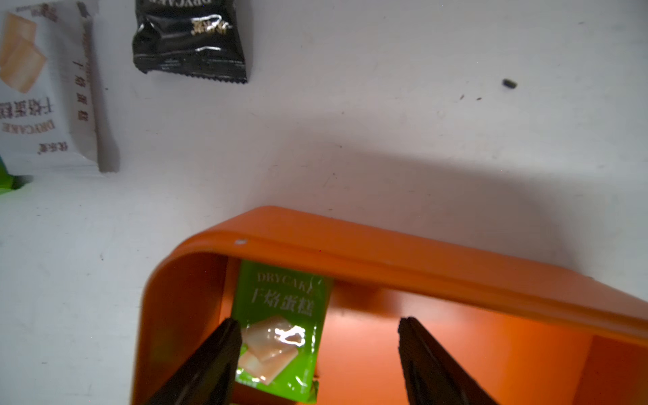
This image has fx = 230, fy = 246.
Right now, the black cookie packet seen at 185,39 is 14 centimetres from the gripper tips.
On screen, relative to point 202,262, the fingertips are lower.
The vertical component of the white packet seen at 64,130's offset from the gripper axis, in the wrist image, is 7 centimetres up.
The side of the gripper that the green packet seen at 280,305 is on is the left.
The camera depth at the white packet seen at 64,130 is 11 centimetres.
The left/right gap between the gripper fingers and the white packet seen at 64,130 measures 13 centimetres to the left.
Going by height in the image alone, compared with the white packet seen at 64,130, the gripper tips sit lower.
